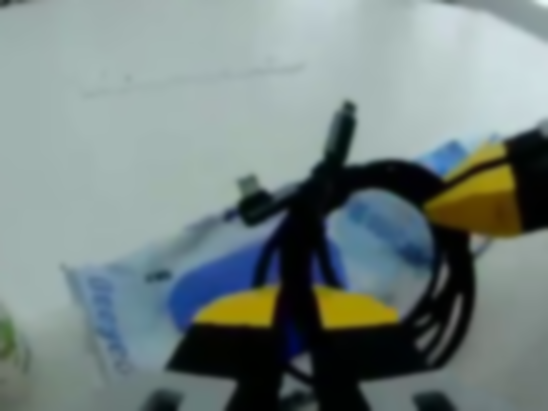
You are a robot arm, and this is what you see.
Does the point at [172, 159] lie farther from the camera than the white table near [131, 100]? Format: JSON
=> {"estimate": false}
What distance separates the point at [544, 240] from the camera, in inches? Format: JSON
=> {"estimate_in": 10.1}
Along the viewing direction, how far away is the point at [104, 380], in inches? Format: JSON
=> {"estimate_in": 6.0}
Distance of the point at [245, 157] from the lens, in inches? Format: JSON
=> {"estimate_in": 11.8}
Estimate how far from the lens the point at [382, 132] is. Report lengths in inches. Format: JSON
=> {"estimate_in": 14.0}
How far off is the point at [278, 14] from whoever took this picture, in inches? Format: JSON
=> {"estimate_in": 26.0}
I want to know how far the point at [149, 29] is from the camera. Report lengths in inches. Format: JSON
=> {"estimate_in": 20.0}
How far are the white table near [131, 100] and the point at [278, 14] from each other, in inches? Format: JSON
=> {"estimate_in": 18.2}
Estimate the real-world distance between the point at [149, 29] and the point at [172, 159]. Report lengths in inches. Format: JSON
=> {"estimate_in": 14.2}
